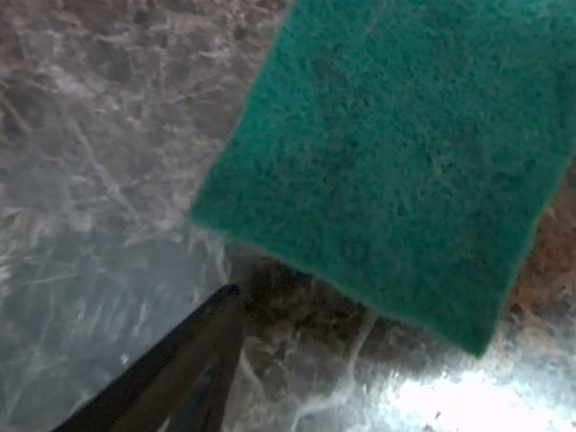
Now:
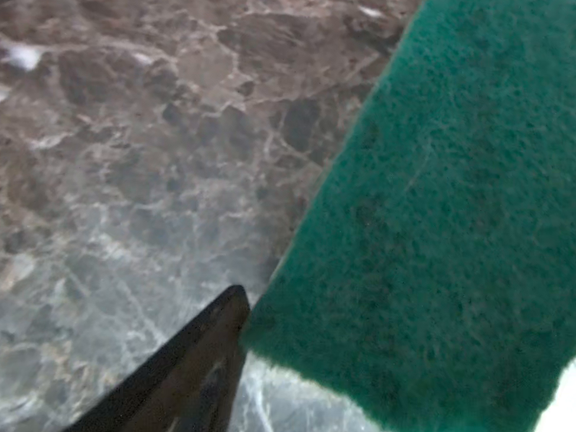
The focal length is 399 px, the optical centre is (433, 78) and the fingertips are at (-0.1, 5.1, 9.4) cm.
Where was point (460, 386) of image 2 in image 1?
[433, 240]
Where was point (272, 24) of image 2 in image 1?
out of view
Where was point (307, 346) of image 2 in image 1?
[266, 214]
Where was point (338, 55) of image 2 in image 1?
out of view
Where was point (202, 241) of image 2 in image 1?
[169, 80]
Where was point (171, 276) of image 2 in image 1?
[129, 116]
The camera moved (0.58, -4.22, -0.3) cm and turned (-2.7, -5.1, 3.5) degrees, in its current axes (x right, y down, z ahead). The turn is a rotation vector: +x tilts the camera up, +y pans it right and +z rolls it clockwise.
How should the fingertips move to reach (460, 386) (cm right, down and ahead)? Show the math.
Same point in image 1: (433, 240)
Lens distortion: small
Corrected for the turn = (433, 240) rotated by (2.7, 5.1, -3.5) degrees = (477, 218)
Disparity in y = 218 − 386 = -168 px
Pixels from centre = 218 − 78 = 140 px
Depth = (focal length × move down − pixels from centre × move ahead) ÷ disparity = (399 × (-4.22) − 140 × (-0.3)) ÷ (-168) = (-1683.78 − (-42)) ÷ (-168) = -1641.78 ÷ (-168) = 9.8 cm
Right of the camera ≈ 0.7 cm
Down from the camera ≈ 7.0 cm
From the fingertips = (right, down, depth) − fingertips = (0.7, 7.0, 9.8) − (-0.1, 5.1, 9.4) = (0.8, 1.9, 0.4) cm
Is that point where the fingertips would close? no
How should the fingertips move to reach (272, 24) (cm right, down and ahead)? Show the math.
Same point in image 1: out of view, so can't triangulate
Depth ≈ 10.9 cm
Right of the camera = (x − centre x) × depth ÷ focal length = (272 − 433) × 10.9 ÷ 399 = -4.4 cm
Down from the camera = (y − centre y) × depth ÷ focal length = (24 − 78) × 10.9 ÷ 399 = -1.5 cm
From the fingertips = (right, down, depth) − fingertips = (-4.4, -1.5, 10.9) − (-0.1, 5.1, 9.4) = (-4.3, -6.6, 1.5) cm
Is that point where the fingertips would close? no
